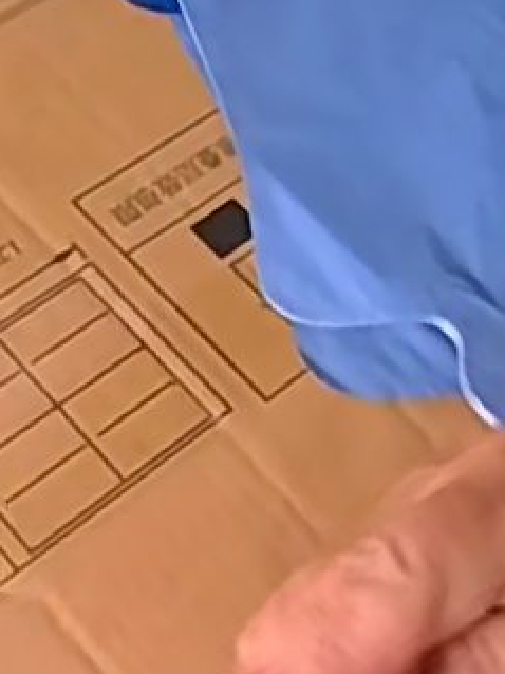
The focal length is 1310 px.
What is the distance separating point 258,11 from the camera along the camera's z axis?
44.6cm

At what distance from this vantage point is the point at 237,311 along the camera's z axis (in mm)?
392

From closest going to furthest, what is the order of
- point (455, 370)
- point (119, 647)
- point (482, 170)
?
point (119, 647) → point (455, 370) → point (482, 170)

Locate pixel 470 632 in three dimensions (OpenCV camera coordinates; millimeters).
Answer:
(33, 46, 206)

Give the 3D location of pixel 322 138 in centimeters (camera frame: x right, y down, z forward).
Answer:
(2.2, -6.4, 42.3)

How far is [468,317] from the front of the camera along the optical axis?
392 mm

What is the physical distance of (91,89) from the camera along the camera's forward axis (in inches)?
16.89

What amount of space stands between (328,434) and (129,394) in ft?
0.189

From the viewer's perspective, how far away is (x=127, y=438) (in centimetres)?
36.4

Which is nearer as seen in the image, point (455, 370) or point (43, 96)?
point (455, 370)

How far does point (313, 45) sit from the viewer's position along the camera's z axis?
442 mm

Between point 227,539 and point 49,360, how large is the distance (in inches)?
2.90

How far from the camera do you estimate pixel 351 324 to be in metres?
0.391

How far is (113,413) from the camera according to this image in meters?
0.368

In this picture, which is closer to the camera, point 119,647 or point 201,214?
point 119,647

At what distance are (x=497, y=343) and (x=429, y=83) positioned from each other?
0.102 metres

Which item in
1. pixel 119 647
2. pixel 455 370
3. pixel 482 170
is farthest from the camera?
pixel 482 170

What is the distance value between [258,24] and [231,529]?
7.11 inches

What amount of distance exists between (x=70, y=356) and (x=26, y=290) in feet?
0.086

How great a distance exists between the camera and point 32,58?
43.4 centimetres

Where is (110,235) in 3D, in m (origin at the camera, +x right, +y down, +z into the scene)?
(-0.044, -0.031, 0.400)

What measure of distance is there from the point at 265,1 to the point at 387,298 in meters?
0.123

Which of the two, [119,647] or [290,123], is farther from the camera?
[290,123]
